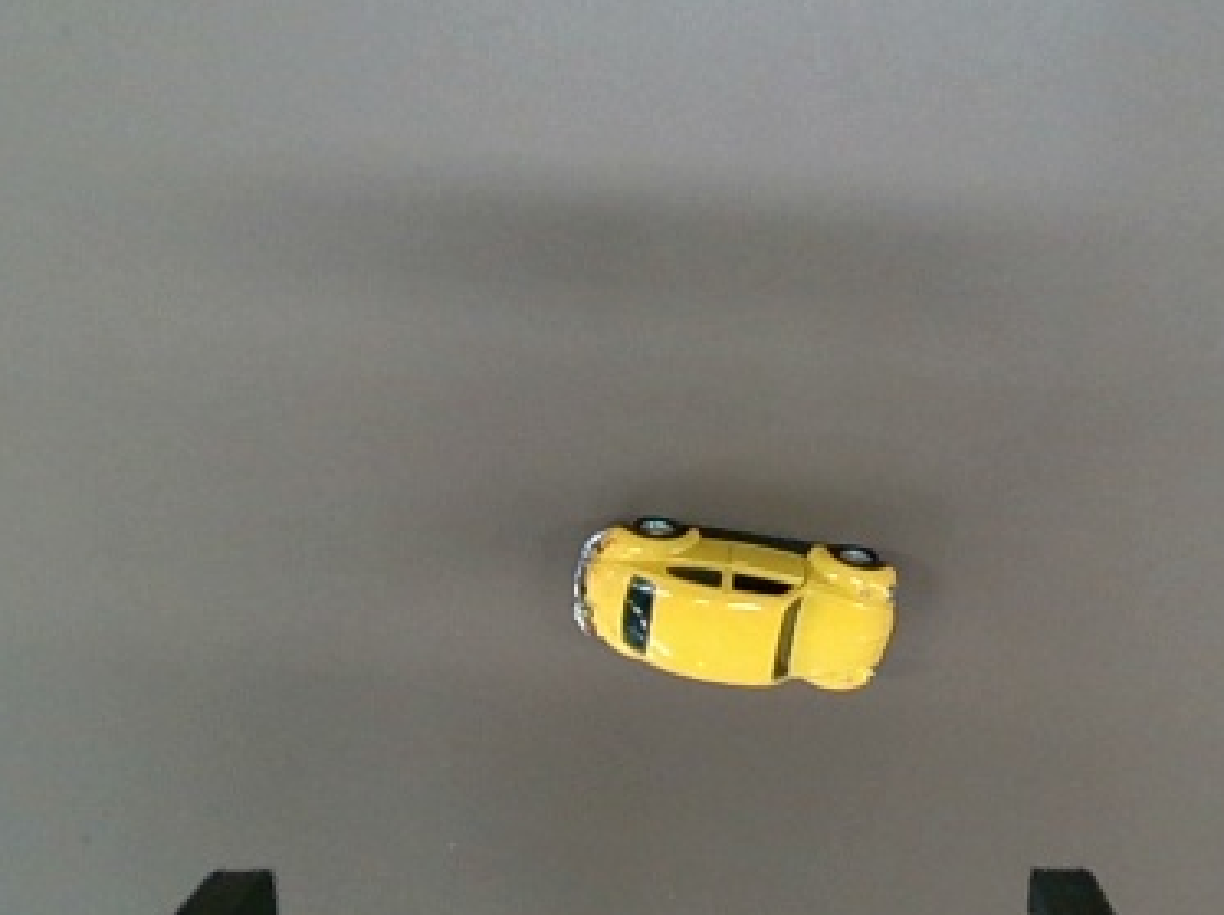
Question: Can the hand, opened 0.9 in, get around the car? Yes or no?
Answer: No

Question: real length of the car? Round it. Reply in plain English.
Answer: Around 4 in, longest side.

Question: I want to know how far the car is from the camera. Round it. Reply in plain English.
Answer: About 16 in.

